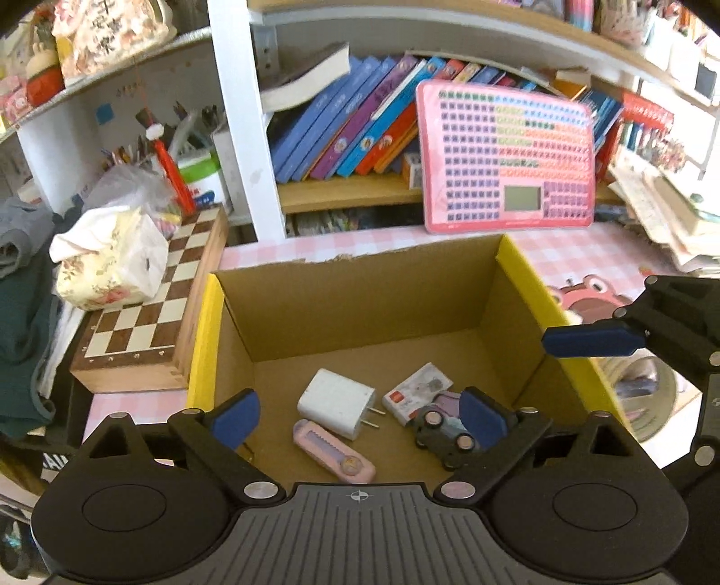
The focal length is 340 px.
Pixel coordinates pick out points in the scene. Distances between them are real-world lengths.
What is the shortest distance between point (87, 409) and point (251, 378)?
216mm

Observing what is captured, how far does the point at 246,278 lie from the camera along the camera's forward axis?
0.242 meters

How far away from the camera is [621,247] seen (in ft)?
1.467

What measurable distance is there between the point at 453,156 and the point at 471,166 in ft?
0.097

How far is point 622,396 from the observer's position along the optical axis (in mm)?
239

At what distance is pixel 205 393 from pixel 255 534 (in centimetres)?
15.3

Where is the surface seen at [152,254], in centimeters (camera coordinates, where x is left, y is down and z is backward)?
(23.3, -6.3, -32.1)

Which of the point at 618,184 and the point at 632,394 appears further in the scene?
the point at 618,184

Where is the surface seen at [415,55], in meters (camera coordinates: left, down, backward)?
(-0.077, -0.365, -0.375)

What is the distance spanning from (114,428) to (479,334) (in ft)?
1.056

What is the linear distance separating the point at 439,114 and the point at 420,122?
30 mm

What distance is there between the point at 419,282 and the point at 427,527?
0.236 metres

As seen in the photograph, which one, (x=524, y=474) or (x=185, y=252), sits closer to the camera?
(x=524, y=474)

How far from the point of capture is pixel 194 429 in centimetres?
8.2

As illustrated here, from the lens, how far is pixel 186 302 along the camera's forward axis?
31.4 centimetres

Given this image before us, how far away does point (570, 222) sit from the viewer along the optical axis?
46.9 centimetres

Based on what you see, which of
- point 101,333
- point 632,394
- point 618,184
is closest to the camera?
point 632,394

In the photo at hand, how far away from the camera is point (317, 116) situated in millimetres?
423

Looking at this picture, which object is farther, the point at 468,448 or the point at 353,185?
the point at 353,185

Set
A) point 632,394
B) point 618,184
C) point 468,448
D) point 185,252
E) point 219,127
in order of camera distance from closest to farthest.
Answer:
point 468,448 → point 632,394 → point 185,252 → point 219,127 → point 618,184

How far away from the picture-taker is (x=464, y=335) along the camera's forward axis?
333 mm

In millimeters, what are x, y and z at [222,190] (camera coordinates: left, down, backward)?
(216, -188, -467)

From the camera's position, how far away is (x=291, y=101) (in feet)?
1.179
